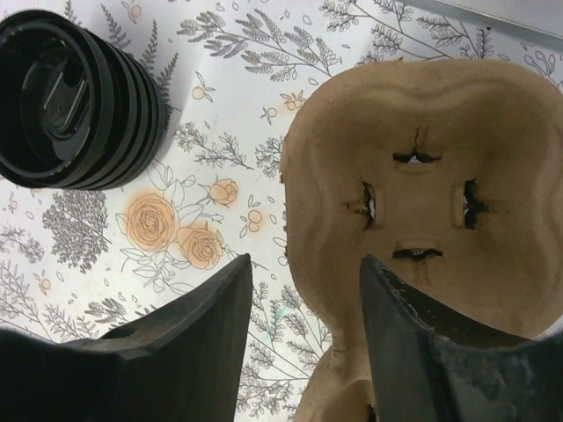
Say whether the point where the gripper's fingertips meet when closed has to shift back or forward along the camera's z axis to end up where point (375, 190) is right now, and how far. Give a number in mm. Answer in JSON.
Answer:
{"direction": "forward", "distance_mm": 26}

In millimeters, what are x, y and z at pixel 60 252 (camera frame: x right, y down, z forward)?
(-159, 30, 284)

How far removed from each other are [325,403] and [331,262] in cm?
5.7

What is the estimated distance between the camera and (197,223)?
0.25 m

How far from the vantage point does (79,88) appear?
0.21 m

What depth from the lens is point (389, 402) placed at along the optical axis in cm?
9.3

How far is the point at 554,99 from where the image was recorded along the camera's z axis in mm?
121

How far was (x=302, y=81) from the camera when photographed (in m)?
0.23

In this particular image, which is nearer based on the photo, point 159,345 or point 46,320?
point 159,345

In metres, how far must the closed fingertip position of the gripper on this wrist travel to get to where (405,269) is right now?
0.05

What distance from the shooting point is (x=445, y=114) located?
13.8 centimetres

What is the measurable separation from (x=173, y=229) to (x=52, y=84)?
0.11 m

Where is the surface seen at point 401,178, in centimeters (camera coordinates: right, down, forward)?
(5.6, -1.5, 17.3)

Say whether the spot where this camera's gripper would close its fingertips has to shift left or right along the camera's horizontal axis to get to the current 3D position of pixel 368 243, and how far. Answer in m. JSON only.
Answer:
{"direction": "right", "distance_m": 0.031}

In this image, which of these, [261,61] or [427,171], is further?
[261,61]

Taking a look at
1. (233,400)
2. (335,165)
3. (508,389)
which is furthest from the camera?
(335,165)

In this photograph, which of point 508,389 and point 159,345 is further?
point 159,345

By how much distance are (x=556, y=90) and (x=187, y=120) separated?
201mm

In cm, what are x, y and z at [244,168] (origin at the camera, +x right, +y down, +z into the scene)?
(-2.2, -2.7, 24.0)

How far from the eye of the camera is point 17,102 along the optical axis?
226mm

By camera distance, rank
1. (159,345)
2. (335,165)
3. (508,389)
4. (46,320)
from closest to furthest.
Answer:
1. (508,389)
2. (159,345)
3. (335,165)
4. (46,320)

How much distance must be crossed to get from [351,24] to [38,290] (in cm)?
28.6

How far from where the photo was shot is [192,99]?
0.819 feet

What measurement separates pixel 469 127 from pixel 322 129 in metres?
0.06

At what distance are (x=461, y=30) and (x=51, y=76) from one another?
0.23 meters

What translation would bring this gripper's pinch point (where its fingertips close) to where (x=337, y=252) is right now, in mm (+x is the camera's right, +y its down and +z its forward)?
(14, -3, 7)

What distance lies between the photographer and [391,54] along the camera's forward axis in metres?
0.21
